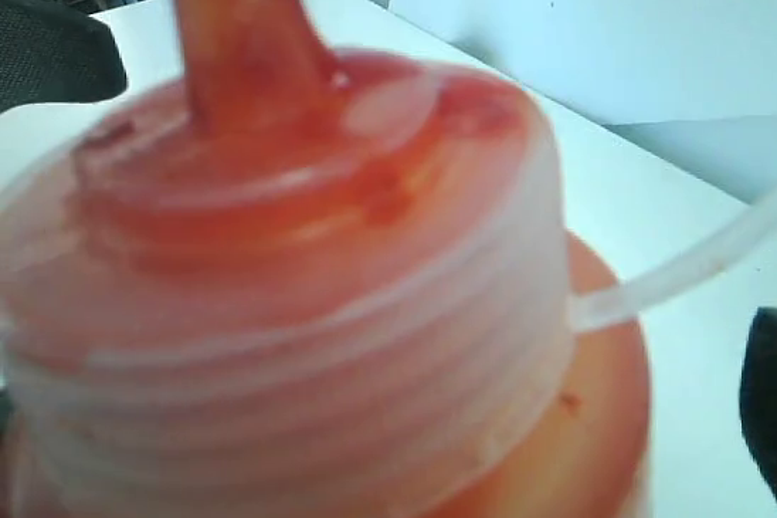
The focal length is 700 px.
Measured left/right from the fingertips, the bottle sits 1.7 inches to the left.
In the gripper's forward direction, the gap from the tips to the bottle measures 5.3 inches.
